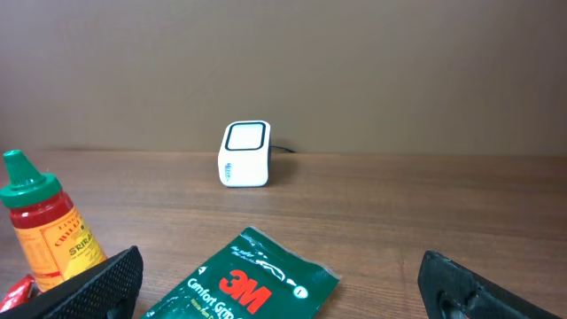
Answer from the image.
Q1. In the direction the gripper is pointing, how far off is the white barcode scanner? (in inches) Format: JSON
A1. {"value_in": 16.3}

Q2. What's the left-right separation from the fingertips to the bottle? (in inches) Format: JSON Positive means right.
A2. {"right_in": -7.8}

Q3. Given the gripper's current pointing direction, how far ahead of the fingertips is the bottle? (in inches) Format: JSON
A3. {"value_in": 5.0}

Q4. Would a move to the left bring the gripper in line with the white barcode scanner? Format: JSON
A4. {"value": true}

